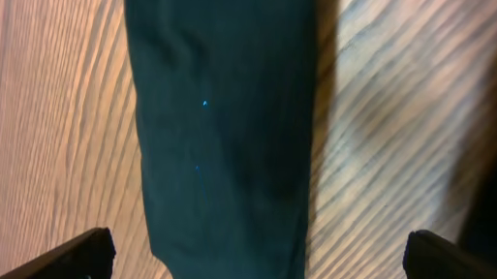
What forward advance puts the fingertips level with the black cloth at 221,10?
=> 9.5 cm forward.
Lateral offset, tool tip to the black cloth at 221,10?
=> Close to 1.9 cm left.
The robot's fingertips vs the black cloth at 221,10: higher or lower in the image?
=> The robot's fingertips are lower in the image.
